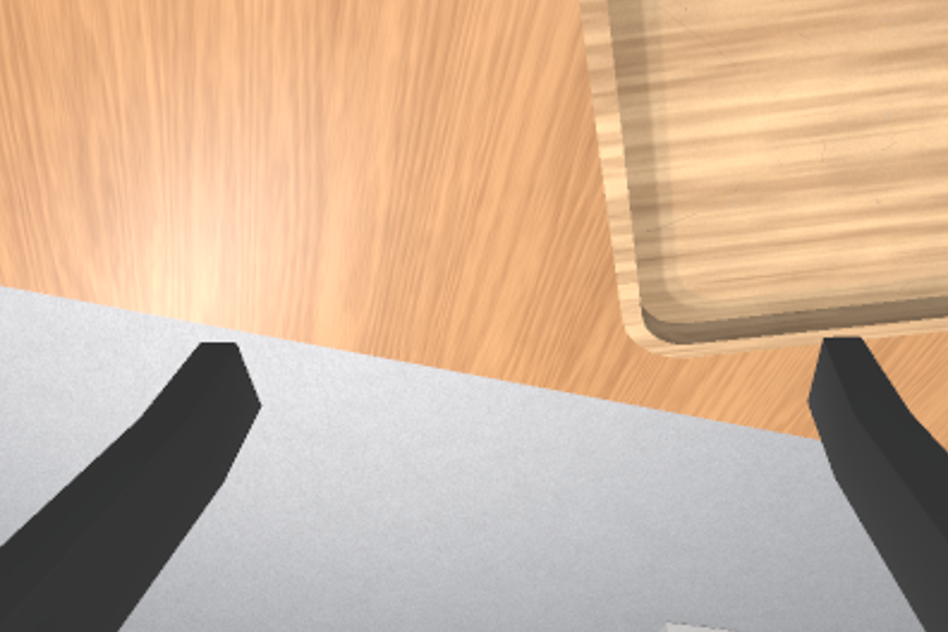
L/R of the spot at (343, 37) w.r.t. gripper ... Left
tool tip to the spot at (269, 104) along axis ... 0.085 metres
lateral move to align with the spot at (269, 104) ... Left 0.077 metres
